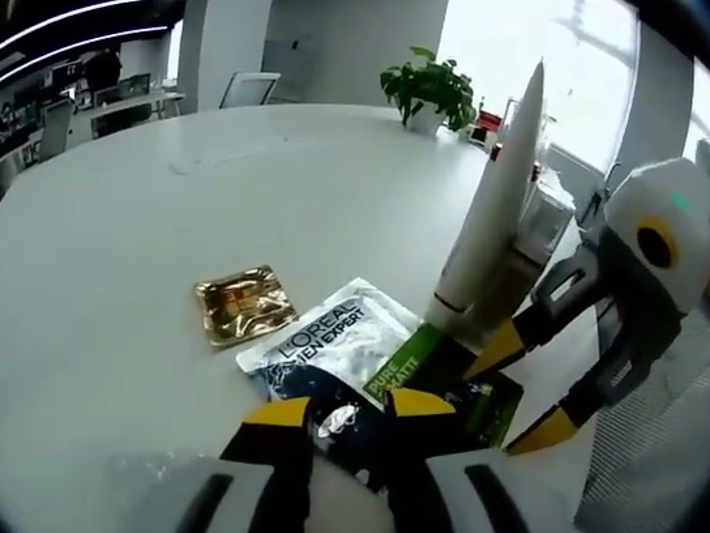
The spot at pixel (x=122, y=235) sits 0.207 meters from the camera.
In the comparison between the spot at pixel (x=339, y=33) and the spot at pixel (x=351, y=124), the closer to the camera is the spot at pixel (x=351, y=124).
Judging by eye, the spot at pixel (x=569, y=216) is 0.123 meters from the camera.
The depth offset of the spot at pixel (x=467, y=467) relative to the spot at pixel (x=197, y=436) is -0.056 meters.
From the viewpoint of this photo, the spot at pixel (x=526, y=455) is 0.118 meters away.
